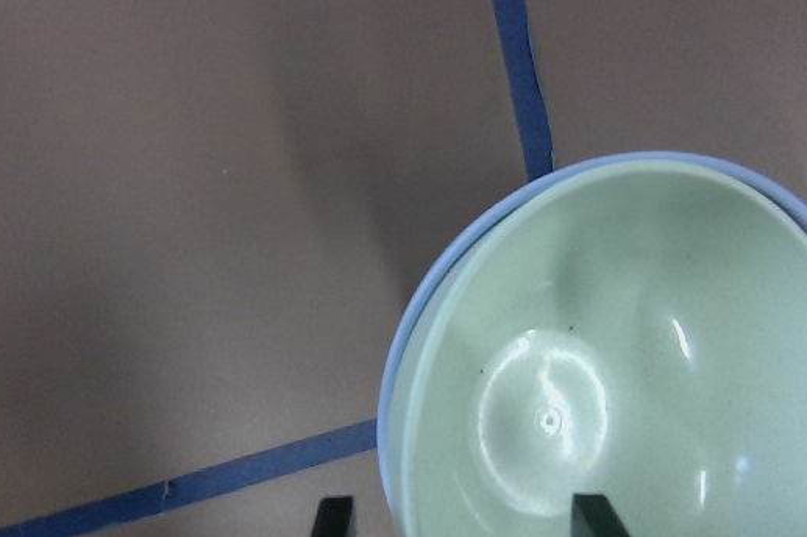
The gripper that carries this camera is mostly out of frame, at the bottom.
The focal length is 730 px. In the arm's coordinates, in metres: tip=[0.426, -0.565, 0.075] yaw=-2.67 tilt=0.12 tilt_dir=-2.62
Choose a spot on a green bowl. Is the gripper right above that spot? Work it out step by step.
Green bowl: pixel (647, 344)
Spot straight below the gripper: (415, 421)
Gap right in the image ≈ 0.070 m
Gap up in the image ≈ 0.029 m
Image right, in the arm's axes = (cos(yaw), sin(yaw)) = (cos(-2.67), sin(-2.67)) = (-0.891, -0.454)
Image up, in the arm's axes = (-sin(yaw), cos(yaw)) = (0.454, -0.891)
Move = gap right × image right + gap up × image up = 0.070 × (-0.891, -0.454) + 0.029 × (0.454, -0.891) = (-0.049, -0.058) m
New position = tip + move = (0.426, -0.565) + (-0.049, -0.058) = (0.377, -0.623) m
Length of the move = √((-0.049)² + (-0.058)²) = 0.076 m
Lined up (within 0.02 m)? 0.076 ≥ 0.02, so no
